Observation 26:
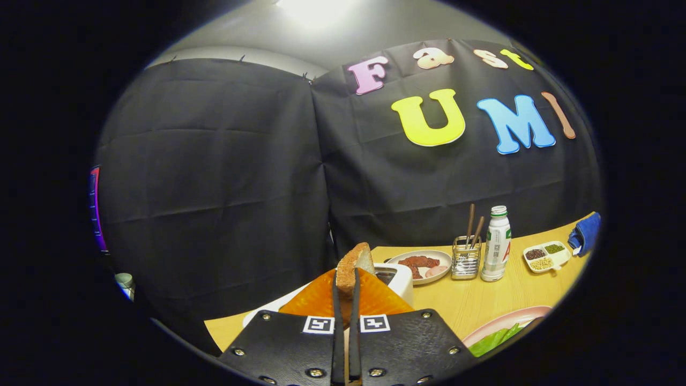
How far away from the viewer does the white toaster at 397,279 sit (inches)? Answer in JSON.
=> {"estimate_in": 6.9}
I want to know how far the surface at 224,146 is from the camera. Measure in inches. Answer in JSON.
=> {"estimate_in": 21.6}
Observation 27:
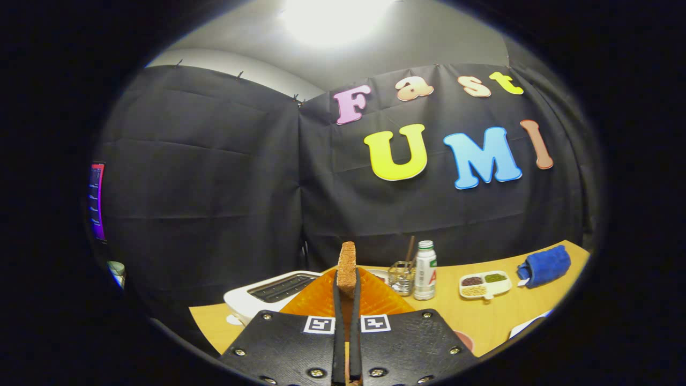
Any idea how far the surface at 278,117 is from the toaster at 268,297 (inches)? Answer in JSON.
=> {"estimate_in": 44.0}
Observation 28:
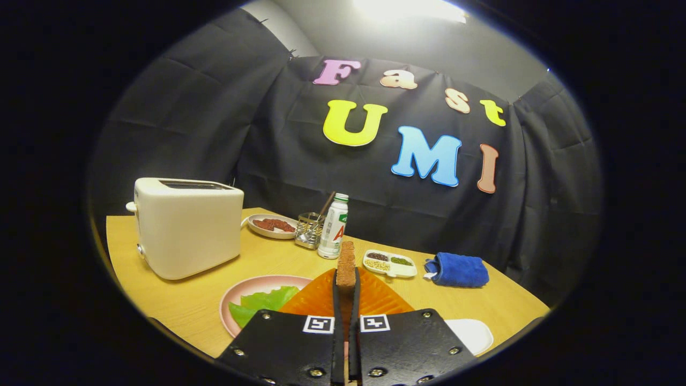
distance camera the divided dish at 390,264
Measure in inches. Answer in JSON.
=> {"estimate_in": 18.4}
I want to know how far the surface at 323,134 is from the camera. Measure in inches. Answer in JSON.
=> {"estimate_in": 32.1}
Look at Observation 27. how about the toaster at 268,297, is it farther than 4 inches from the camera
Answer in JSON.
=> {"estimate": true}
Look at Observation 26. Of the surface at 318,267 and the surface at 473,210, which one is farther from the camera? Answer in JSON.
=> {"estimate": "surface at 318,267"}
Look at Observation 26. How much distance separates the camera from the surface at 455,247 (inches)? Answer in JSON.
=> {"estimate_in": 14.0}
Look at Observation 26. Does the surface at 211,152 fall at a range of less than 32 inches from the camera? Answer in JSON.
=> {"estimate": true}
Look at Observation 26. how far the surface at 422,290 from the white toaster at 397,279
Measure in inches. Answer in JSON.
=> {"estimate_in": 9.9}
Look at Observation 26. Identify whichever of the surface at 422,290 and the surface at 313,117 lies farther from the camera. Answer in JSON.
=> {"estimate": "surface at 313,117"}
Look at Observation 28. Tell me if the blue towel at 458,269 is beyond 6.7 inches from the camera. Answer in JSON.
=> {"estimate": true}
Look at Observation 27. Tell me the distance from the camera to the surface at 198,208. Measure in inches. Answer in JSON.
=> {"estimate_in": 21.6}
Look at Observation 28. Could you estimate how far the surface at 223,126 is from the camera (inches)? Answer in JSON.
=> {"estimate_in": 26.2}
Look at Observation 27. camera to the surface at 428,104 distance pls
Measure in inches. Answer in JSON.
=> {"estimate_in": 27.8}
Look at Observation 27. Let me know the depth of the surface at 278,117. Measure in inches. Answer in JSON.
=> {"estimate_in": 37.2}
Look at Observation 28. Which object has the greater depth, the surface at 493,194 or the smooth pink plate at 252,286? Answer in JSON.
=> {"estimate": "surface at 493,194"}
